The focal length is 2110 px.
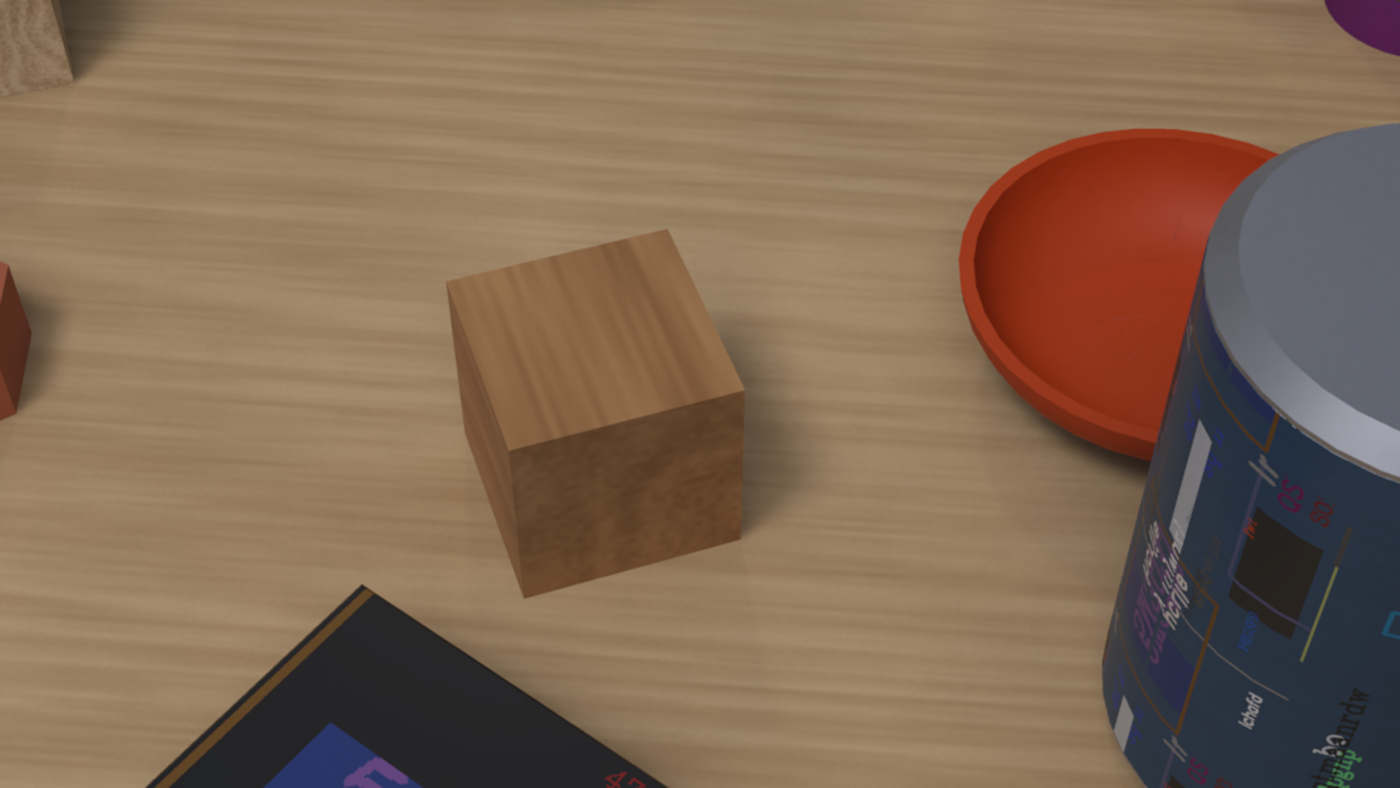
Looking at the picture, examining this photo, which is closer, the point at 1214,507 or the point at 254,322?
the point at 1214,507

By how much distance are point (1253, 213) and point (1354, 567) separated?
5.3 centimetres

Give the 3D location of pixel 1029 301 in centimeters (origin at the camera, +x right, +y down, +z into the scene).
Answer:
(6.8, -1.9, 43.8)

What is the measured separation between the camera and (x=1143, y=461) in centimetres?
41.7

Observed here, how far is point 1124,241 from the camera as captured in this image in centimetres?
45.0

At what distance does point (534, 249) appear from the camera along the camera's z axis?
0.456 m

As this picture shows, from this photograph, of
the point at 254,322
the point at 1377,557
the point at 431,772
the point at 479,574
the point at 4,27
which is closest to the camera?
the point at 1377,557

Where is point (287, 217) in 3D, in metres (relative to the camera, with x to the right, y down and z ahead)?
(-0.090, -0.039, 0.462)

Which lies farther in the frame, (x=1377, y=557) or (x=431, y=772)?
(x=431, y=772)

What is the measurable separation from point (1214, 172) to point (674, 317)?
13.5cm

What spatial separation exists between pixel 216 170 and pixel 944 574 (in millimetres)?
190

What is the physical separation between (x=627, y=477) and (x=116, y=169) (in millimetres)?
164

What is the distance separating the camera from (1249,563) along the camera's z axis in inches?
12.09

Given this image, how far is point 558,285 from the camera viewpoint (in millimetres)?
388

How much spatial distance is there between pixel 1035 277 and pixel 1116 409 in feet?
0.120

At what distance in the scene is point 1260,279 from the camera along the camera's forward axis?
296 mm

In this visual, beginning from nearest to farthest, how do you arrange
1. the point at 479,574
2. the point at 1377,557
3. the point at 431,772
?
the point at 1377,557
the point at 431,772
the point at 479,574

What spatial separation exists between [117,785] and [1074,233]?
222 millimetres

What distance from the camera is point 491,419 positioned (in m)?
0.375

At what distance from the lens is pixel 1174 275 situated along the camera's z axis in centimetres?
44.5

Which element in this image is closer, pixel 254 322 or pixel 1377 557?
pixel 1377 557

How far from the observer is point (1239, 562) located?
1.014 feet

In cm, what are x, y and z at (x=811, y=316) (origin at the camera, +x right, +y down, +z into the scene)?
(2.3, -1.6, 44.3)
